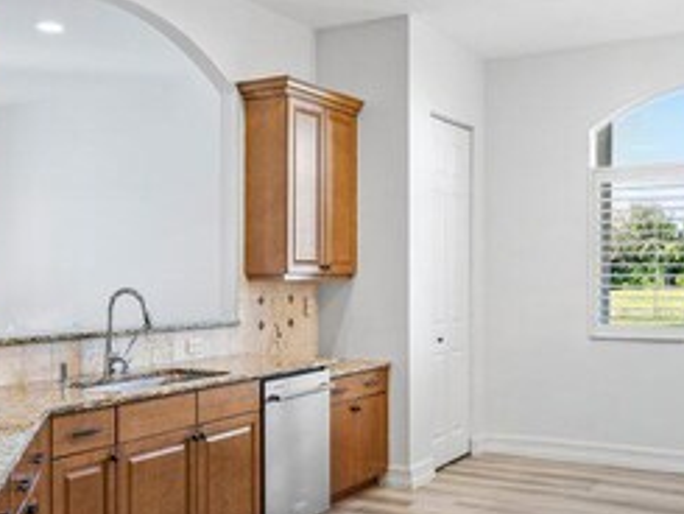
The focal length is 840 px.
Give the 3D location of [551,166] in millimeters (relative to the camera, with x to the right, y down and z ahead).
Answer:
(1532, -659, 6065)

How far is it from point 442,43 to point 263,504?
3.32 metres

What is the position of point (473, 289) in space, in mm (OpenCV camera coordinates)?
(990, 243, 6234)

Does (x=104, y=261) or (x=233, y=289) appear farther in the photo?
(x=104, y=261)

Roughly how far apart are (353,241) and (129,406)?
2.37 m

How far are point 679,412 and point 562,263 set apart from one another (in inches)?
50.8

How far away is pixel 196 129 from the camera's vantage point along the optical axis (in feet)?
17.3

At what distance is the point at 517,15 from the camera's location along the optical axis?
526 cm

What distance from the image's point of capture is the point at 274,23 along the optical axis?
5.28 meters

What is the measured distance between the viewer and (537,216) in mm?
6117

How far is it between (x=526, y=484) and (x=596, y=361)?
1.13 metres

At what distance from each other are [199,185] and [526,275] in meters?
2.52

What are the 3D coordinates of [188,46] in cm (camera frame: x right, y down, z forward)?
(-83, -115, 461)

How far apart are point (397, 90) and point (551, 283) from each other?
6.12 feet

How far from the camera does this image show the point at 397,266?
525cm

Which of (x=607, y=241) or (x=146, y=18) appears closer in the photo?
(x=146, y=18)

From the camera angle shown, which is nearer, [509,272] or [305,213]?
[305,213]

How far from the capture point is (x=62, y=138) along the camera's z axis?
5.81 meters

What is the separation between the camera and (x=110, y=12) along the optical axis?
4975mm

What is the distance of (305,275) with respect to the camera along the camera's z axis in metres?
4.94

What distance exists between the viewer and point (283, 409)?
4.20 m
